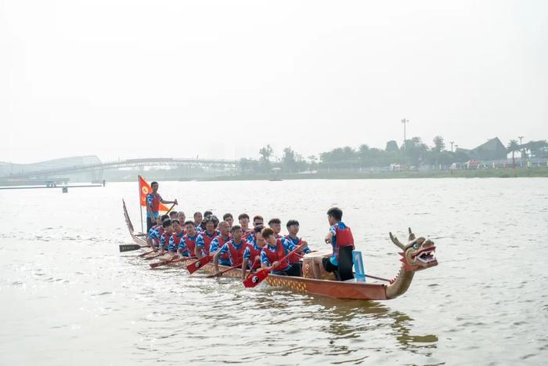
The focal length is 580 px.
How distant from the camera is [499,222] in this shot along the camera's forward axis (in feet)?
118

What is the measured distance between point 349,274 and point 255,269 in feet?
11.1

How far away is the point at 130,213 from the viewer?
6819 cm

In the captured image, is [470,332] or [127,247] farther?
[127,247]

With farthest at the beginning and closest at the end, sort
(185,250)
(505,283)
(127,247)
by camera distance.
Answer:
1. (127,247)
2. (185,250)
3. (505,283)

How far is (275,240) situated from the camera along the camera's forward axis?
15.5 meters

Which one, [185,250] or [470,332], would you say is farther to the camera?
[185,250]

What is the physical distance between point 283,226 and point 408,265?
104 feet

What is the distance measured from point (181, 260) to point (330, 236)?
30.8 feet

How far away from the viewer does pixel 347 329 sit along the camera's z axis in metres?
12.0

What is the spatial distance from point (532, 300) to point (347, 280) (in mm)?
4608

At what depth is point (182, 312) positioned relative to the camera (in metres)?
14.2

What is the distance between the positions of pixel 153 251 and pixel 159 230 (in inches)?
44.1

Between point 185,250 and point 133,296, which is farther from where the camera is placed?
point 185,250

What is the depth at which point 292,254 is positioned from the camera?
51.0 ft

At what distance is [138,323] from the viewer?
13328mm

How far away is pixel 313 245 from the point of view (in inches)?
1110

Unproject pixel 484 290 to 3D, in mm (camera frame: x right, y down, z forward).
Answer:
(5741, 2919, 15664)

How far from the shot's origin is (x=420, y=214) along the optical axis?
46.1 meters

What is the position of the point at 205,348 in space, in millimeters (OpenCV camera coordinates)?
(-1324, 3192, 11125)

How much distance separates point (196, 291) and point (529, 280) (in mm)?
9673

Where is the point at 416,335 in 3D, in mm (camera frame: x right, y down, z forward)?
(2825, 3035, 11445)

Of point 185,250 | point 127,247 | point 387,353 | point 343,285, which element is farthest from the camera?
point 127,247
